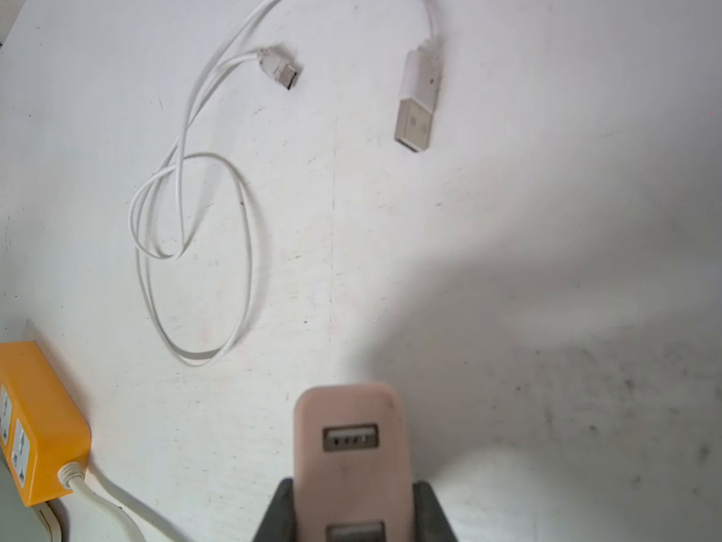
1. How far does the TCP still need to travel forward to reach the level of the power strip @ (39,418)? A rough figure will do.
13 cm.
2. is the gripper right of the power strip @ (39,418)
Yes.
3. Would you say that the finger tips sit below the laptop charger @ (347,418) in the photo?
Yes.
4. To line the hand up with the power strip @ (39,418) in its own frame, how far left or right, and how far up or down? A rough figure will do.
22 cm left, then 10 cm down.
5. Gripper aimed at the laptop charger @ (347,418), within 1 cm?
No.
